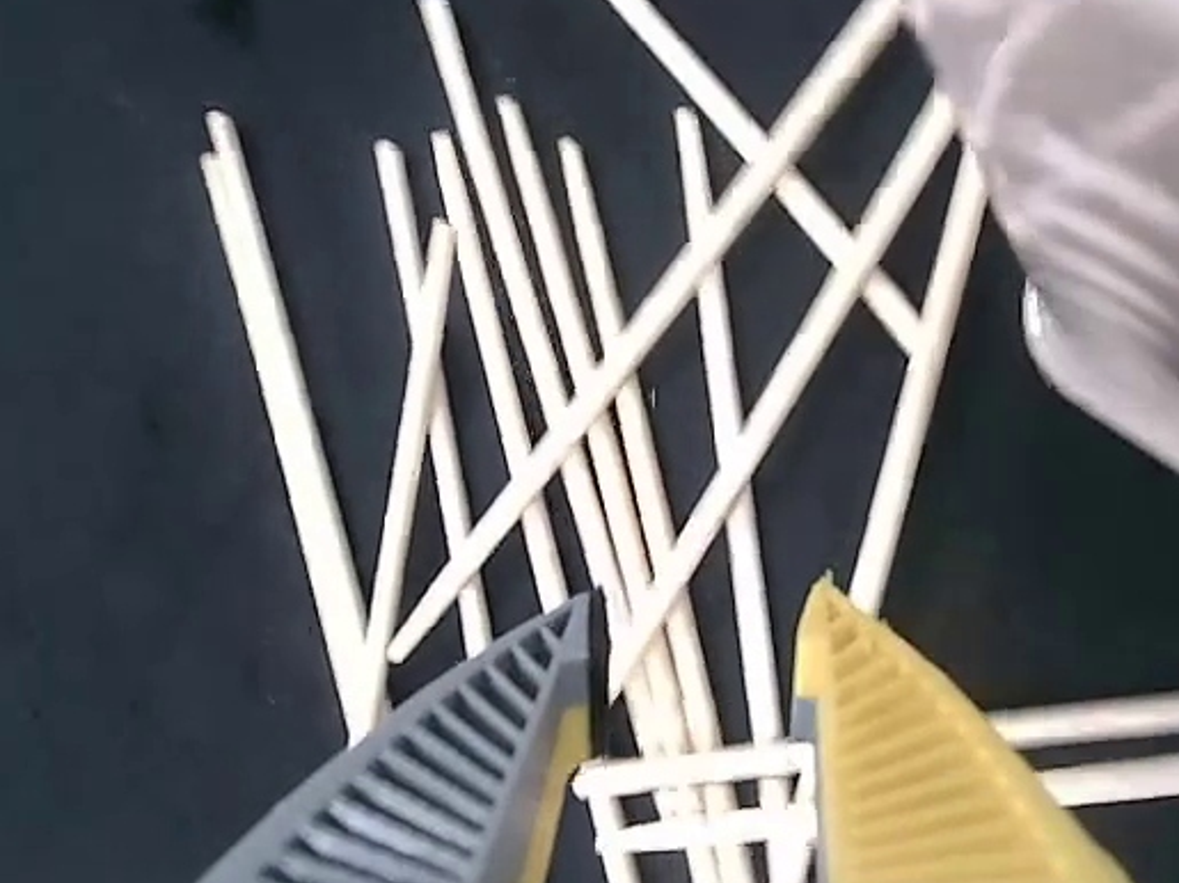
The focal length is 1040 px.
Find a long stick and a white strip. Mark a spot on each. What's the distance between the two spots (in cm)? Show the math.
Long stick: at (857, 44), depth ≈ 20.2 cm
White strip: at (227, 181), depth ≈ 26.8 cm
Gap across the image ≈ 14.9 cm
Depth gap = 26.8 - 20.2 = 6.6 cm
Distance = √(gap across the image² + depth gap²) = √(14.9² + 6.6²) = 16.3 cm
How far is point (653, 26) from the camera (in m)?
0.221
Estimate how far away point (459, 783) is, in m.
0.096
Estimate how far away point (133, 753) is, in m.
0.275
